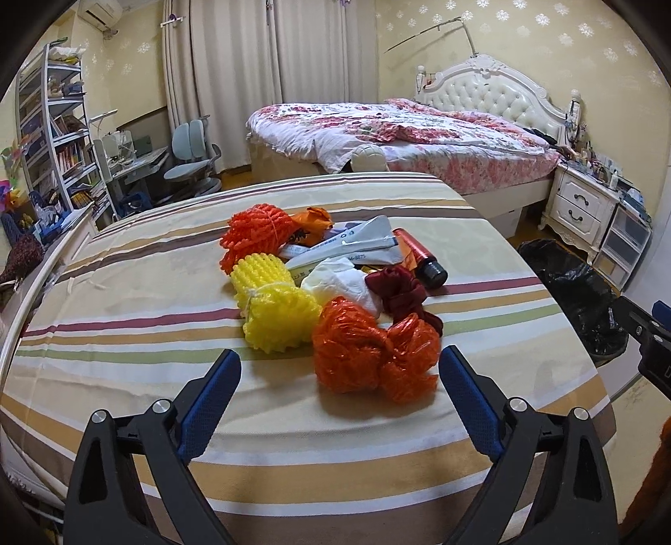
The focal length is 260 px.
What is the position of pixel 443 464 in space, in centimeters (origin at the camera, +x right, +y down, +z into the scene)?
(5.8, 10.2, 10.8)

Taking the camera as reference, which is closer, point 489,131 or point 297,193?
point 297,193

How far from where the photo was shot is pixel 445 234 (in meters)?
0.279

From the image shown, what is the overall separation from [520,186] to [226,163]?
2.724m

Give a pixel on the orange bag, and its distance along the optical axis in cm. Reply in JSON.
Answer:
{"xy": [371, 350], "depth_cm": 13.1}

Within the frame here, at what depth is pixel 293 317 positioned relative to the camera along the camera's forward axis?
15.1 centimetres

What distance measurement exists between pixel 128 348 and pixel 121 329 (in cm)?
3.3

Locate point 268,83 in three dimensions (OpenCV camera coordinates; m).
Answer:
(-0.745, -2.101, 2.051)

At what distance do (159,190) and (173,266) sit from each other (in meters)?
2.705

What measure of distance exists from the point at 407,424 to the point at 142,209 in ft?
6.815

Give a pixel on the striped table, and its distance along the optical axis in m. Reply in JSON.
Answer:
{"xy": [147, 302], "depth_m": 0.214}

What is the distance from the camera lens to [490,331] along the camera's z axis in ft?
0.572

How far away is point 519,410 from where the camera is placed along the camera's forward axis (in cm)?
6.0

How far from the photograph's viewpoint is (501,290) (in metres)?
0.207

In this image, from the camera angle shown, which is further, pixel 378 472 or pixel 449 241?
pixel 449 241

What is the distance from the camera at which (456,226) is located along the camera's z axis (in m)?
0.293

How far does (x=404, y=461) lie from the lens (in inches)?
4.44

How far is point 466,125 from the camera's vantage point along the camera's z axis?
118.2 cm

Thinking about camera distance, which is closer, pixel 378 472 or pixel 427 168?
pixel 378 472
